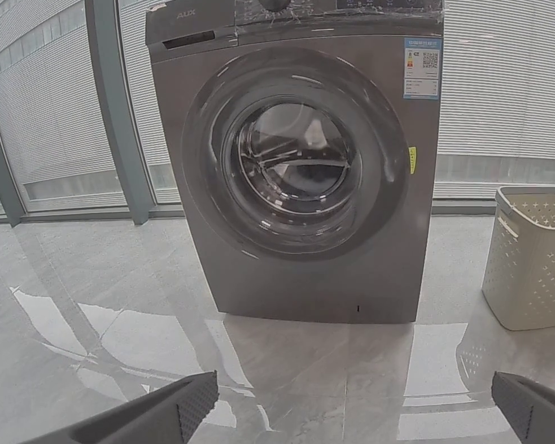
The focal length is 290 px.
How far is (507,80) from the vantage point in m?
0.912

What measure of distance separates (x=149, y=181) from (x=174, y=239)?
0.453 metres

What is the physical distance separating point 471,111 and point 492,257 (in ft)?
2.320

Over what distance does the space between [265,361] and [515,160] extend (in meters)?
1.364

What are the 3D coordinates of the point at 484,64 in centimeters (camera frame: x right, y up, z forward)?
(80.9, 66.8, 91.5)

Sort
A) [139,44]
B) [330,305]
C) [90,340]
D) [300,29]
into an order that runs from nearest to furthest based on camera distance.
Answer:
[300,29]
[330,305]
[90,340]
[139,44]

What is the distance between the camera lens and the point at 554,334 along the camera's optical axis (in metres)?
0.553

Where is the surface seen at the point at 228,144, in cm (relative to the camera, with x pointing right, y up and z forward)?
(-10.6, 16.4, 62.7)

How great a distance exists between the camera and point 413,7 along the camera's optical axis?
38.9 centimetres

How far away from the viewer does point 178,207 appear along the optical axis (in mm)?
1649

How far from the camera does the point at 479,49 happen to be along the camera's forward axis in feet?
2.937

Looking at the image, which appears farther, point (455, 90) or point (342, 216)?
point (455, 90)

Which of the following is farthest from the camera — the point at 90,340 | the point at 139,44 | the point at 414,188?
the point at 139,44

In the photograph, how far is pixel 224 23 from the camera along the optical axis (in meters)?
0.495

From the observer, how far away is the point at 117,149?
145.2cm

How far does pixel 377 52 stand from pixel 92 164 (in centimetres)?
183.1

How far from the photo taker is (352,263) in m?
0.676

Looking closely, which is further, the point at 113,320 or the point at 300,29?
the point at 113,320

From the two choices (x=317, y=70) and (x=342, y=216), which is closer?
(x=317, y=70)

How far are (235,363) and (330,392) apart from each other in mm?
262

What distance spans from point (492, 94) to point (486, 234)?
620mm

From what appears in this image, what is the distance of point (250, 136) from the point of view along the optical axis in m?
0.625

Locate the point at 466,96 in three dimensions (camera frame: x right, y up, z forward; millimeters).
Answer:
(762, 542, 1005)
